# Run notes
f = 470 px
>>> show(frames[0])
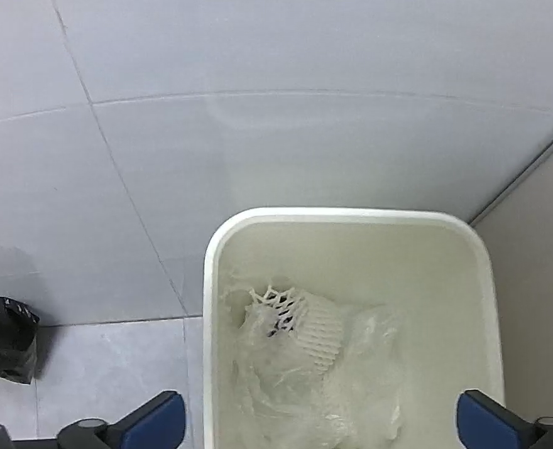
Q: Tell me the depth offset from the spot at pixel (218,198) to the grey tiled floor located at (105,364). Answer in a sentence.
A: The grey tiled floor located at (105,364) sits 0.35 meters further back.
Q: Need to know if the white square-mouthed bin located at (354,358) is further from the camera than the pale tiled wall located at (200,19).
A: yes
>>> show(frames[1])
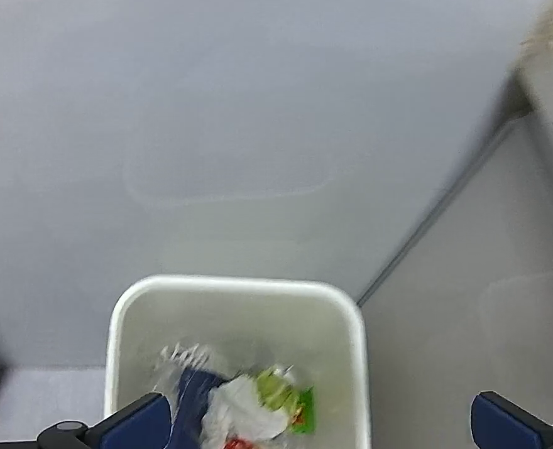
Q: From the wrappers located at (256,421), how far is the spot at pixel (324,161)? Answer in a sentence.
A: My estimate is 0.27 meters.
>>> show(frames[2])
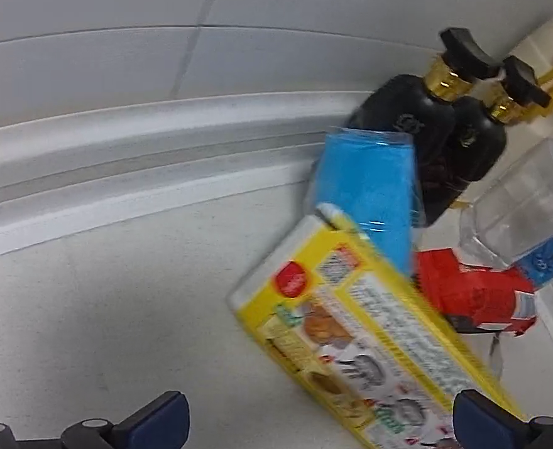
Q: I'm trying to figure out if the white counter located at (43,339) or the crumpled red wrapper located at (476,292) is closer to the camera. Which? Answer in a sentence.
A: Pretty sure it's the white counter.
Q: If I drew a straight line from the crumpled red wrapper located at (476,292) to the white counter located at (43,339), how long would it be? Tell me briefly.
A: Straight line: 0.26 meters.
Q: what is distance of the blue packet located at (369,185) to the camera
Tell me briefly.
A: Approximately 0.26 meters.
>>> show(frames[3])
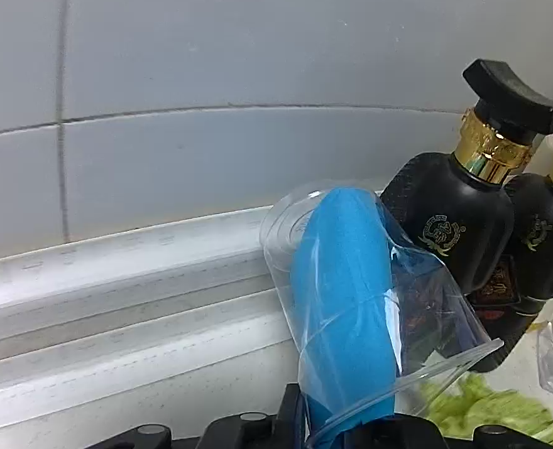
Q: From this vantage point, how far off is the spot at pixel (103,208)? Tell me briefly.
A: 0.16 meters, roughly.
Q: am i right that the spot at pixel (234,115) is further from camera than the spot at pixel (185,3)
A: yes
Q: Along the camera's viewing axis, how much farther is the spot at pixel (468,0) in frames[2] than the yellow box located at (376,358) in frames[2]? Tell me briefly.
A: About 0.05 meters further away.
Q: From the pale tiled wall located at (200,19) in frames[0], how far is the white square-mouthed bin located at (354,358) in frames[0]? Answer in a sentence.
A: It comes to 0.36 meters.
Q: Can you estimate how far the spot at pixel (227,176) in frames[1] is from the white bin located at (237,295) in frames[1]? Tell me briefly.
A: 0.12 meters or so.
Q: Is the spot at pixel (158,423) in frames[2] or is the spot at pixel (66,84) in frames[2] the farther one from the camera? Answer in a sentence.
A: The spot at pixel (66,84) in frames[2], it's more distant.
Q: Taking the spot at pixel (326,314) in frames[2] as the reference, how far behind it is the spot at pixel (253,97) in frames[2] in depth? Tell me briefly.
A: About 0.04 meters further away.
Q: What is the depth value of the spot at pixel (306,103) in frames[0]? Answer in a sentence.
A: It's 0.28 meters away.
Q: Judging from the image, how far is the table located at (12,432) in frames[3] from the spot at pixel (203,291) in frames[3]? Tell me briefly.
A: About 0.11 meters, straight-line.
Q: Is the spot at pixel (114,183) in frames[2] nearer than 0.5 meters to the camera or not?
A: yes
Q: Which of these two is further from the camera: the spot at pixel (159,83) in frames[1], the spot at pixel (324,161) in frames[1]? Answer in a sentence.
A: I think the spot at pixel (324,161) in frames[1].
